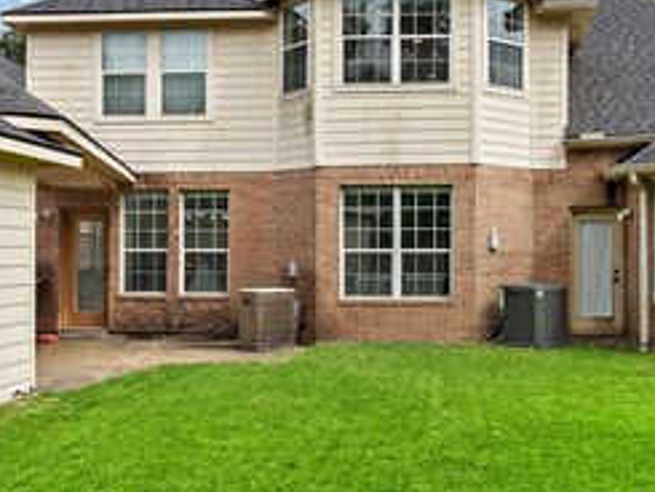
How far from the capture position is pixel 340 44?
1361 cm

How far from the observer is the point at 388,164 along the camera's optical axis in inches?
532

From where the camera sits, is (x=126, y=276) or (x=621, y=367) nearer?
(x=621, y=367)

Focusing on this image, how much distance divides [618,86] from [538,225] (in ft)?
10.3

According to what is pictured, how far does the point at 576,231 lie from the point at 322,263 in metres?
4.29

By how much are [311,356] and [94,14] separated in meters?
7.44

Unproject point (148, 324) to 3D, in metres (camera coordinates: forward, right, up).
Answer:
(15.36, -3.03, -1.37)

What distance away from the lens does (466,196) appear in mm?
13275

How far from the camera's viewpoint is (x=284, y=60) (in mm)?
14571

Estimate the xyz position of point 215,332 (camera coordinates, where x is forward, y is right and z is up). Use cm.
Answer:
(1502, -185, -149)

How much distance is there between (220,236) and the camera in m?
15.1

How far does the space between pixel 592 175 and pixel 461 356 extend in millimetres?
4493

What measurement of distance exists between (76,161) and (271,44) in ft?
19.9

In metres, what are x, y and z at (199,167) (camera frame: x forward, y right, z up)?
(15.11, -2.14, 1.37)

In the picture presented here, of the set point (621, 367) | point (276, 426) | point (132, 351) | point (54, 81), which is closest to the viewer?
point (276, 426)

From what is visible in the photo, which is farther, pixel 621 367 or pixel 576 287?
pixel 576 287

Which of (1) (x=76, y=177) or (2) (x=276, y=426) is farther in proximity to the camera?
(1) (x=76, y=177)

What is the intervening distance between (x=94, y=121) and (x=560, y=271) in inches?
333

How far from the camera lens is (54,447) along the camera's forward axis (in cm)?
693

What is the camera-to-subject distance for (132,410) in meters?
8.29

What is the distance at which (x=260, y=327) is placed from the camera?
1316cm

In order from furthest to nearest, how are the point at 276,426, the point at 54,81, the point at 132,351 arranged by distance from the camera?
the point at 54,81 > the point at 132,351 > the point at 276,426

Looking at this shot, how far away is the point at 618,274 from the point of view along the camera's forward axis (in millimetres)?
13649
